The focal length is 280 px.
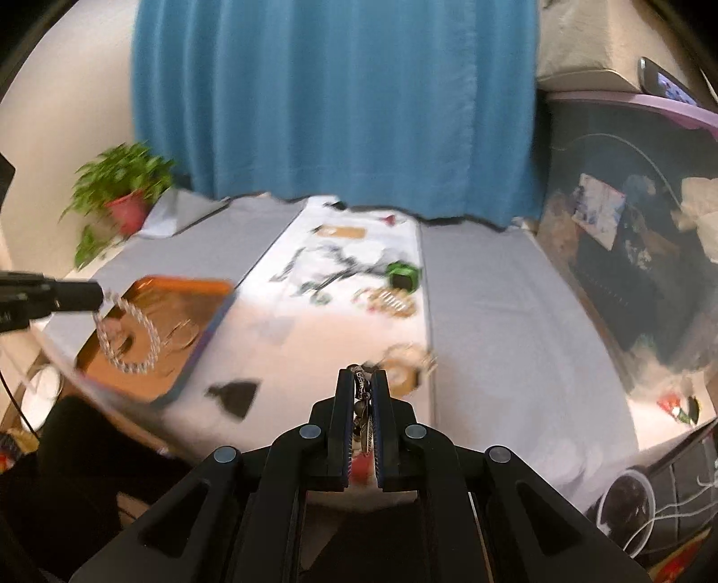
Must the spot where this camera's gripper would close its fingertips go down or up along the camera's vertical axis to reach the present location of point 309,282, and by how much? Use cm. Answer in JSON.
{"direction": "up", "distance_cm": 7.2}

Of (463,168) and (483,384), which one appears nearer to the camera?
(483,384)

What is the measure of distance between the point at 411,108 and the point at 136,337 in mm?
729

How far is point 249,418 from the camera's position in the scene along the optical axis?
0.265 meters

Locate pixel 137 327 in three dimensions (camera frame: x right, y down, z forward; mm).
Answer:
(-377, 40, 355)

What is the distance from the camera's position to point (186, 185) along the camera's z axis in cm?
72.4

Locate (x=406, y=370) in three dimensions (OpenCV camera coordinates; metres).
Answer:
(0.056, 0.082, 0.328)

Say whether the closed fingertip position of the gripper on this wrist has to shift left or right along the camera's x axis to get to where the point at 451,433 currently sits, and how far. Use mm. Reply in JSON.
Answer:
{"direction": "right", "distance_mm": 96}

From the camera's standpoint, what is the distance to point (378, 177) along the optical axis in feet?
2.138

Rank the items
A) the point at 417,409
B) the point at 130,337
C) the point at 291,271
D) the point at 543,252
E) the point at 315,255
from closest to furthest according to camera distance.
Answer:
the point at 417,409 → the point at 130,337 → the point at 291,271 → the point at 315,255 → the point at 543,252

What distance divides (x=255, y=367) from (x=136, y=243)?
0.651m

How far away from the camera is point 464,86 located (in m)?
0.448

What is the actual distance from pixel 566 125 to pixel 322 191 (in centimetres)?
69.9

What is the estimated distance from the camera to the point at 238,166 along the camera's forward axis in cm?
71.8

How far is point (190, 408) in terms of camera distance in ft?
0.862

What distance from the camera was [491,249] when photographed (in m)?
0.602

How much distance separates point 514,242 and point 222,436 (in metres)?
0.754

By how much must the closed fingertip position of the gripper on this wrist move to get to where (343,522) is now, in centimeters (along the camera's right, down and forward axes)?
(-1.6, 15.9, 6.0)

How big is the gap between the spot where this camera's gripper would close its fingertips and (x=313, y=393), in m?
0.188

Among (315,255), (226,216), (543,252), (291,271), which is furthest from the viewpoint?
(226,216)

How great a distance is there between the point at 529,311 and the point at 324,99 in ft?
2.310

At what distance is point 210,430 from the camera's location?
0.248 meters

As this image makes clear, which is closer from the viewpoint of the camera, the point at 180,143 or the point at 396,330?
the point at 396,330

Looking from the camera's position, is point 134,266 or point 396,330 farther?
point 134,266

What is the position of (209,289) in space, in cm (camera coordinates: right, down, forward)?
(-26.6, -2.4, 43.6)

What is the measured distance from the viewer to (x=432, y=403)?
0.290 m

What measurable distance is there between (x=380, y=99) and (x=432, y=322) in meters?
0.532
